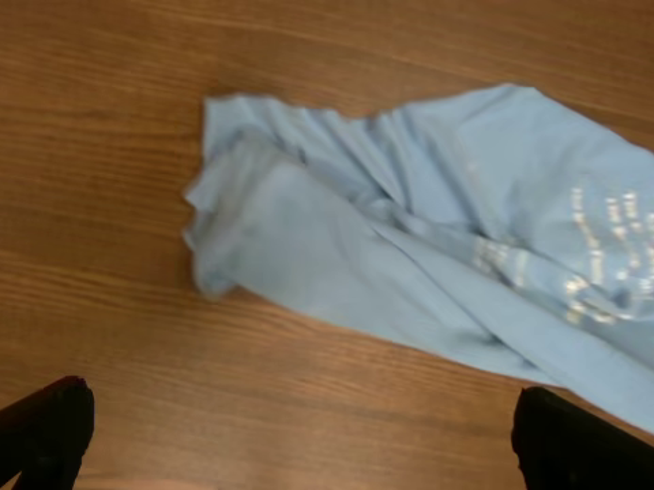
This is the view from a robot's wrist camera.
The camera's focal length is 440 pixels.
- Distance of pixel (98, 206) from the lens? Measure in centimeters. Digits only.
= 33.1
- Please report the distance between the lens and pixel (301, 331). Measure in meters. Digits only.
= 0.363
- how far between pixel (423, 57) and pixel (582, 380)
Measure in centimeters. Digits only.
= 30.5
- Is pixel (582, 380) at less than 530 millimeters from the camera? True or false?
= True
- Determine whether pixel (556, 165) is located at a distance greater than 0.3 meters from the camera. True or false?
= True
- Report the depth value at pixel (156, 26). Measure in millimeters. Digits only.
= 324
